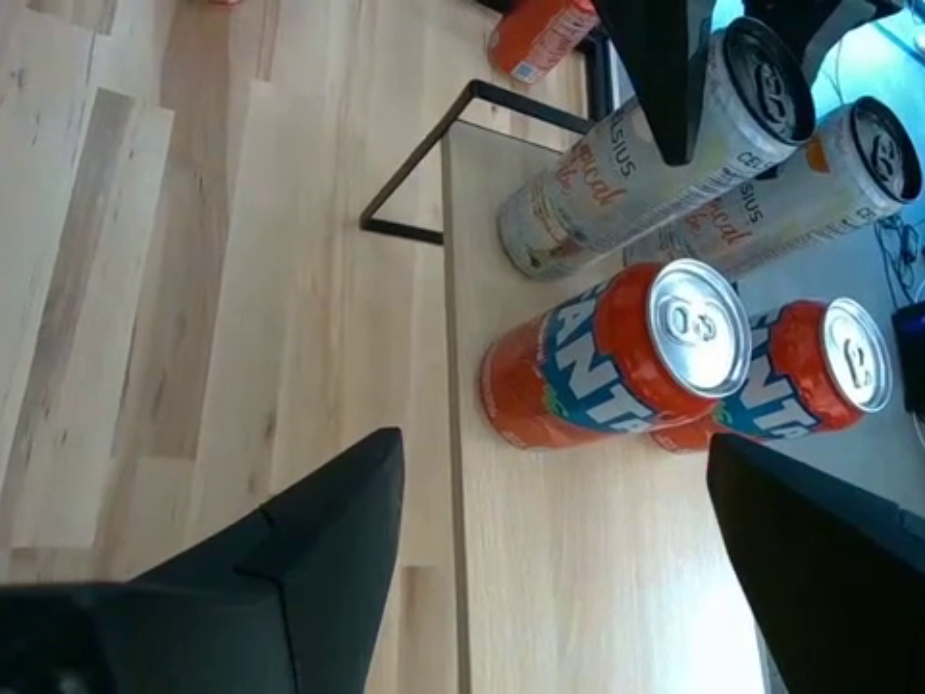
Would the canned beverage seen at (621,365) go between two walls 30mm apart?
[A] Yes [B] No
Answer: [B] No
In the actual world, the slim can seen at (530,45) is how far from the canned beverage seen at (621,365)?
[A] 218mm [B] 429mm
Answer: [B] 429mm
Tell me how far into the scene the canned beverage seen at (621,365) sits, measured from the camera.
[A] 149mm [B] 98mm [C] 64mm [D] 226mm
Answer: [D] 226mm
